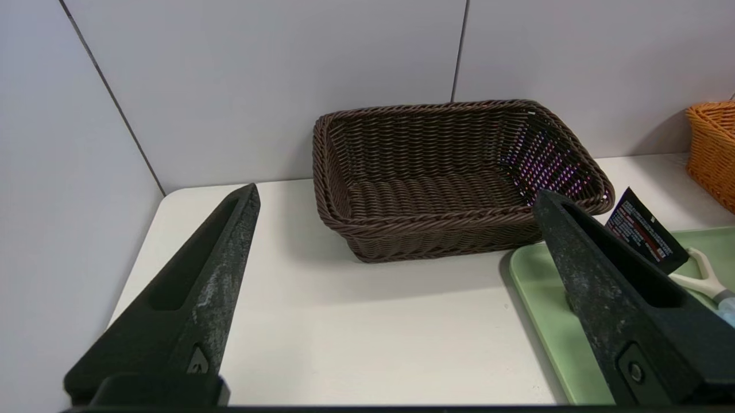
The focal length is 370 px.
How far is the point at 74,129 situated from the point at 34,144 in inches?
2.14

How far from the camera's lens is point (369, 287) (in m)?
0.40

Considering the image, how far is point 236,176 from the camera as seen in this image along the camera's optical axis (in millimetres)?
523

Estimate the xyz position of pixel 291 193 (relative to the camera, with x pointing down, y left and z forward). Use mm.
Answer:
(-22, 105, 518)

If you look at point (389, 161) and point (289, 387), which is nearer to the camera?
point (289, 387)

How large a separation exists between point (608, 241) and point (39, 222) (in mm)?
396

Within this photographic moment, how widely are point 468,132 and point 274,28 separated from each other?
26.7cm

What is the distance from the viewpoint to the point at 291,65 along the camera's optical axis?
42.1 cm

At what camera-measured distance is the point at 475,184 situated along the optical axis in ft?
1.65

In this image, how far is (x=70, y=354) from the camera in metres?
0.33

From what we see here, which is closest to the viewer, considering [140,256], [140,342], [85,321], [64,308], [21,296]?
[140,342]

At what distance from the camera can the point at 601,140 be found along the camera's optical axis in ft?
1.77

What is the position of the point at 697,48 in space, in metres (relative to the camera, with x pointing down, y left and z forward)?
(-0.198, -0.407, 0.453)

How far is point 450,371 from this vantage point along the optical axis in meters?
0.34

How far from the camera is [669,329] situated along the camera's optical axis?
0.225ft

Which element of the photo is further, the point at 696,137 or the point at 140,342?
the point at 696,137

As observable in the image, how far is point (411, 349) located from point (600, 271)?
291 millimetres

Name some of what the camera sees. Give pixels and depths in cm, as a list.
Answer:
- upright black tube (646, 229): 30.1 cm
